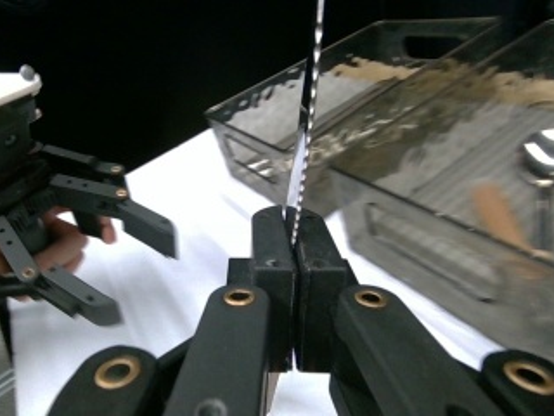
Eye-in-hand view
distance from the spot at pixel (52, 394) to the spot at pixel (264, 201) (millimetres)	234
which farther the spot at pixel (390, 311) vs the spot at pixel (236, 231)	spot at pixel (236, 231)
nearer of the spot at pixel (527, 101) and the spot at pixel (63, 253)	spot at pixel (63, 253)
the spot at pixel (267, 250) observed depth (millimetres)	85
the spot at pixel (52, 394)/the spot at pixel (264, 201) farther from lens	spot at pixel (264, 201)
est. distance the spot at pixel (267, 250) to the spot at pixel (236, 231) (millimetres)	264
